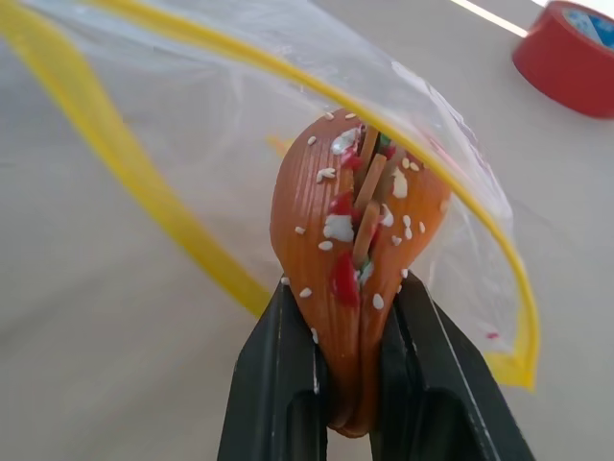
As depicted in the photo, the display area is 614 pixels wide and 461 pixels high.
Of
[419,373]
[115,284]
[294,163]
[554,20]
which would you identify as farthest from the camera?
[554,20]

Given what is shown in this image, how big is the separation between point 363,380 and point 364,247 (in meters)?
0.022

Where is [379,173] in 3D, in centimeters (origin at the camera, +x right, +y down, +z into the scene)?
(1.5, -1.1, 7.1)

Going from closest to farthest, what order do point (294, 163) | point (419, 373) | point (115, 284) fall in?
point (419, 373)
point (294, 163)
point (115, 284)

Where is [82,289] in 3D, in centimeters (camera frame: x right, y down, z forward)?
(-7.2, 2.0, 12.4)

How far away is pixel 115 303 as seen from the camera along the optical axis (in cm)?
12.3

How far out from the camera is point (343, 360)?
0.202 feet

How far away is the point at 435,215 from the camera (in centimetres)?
7.4

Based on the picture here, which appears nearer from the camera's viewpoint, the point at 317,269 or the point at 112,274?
the point at 317,269

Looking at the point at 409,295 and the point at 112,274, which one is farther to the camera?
the point at 112,274

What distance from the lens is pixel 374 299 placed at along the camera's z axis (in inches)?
2.51

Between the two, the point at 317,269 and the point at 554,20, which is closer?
the point at 317,269

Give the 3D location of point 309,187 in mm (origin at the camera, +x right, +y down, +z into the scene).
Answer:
(2, -8, 73)

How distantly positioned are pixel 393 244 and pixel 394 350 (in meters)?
0.018

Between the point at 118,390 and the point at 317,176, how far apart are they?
88 millimetres

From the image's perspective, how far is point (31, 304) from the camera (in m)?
0.118

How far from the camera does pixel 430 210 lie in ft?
0.240

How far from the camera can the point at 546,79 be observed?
13.09 inches

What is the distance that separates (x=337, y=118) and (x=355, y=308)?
0.138 ft

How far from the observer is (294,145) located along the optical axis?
0.083 m

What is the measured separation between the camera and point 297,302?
66 mm
